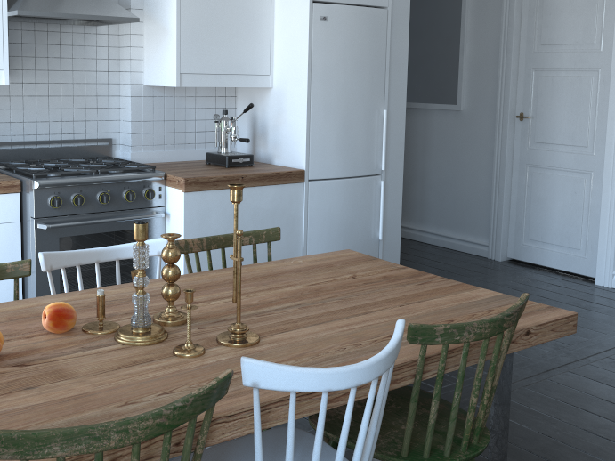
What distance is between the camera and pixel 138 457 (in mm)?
1385

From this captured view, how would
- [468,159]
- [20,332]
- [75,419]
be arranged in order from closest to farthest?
[75,419], [20,332], [468,159]

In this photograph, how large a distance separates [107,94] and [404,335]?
2.93 metres

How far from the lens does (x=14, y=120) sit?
13.6 feet

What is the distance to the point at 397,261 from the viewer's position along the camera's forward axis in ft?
16.7

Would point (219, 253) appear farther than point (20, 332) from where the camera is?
Yes

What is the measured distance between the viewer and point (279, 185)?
431 cm

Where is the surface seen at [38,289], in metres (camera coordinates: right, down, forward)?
(-1.29, 0.28, 3.73)

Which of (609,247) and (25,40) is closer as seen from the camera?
(25,40)

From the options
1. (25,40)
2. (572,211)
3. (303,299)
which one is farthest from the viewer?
(572,211)

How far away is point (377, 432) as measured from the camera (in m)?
1.87

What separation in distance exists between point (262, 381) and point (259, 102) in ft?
10.8

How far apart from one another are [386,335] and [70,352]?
0.82 meters

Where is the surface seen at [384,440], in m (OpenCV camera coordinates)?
(0.20, 0.56, 2.13)

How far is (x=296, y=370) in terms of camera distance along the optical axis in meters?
1.58

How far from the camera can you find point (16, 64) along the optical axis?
4.10 metres

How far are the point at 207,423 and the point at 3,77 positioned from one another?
276 cm

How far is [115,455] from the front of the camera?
4.80 feet

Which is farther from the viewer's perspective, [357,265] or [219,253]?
[219,253]

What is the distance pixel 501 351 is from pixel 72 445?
121cm

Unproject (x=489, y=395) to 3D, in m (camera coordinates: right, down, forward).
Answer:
(0.48, 0.44, 2.15)

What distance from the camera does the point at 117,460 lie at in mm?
1469

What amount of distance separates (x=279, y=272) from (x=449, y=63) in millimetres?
4108
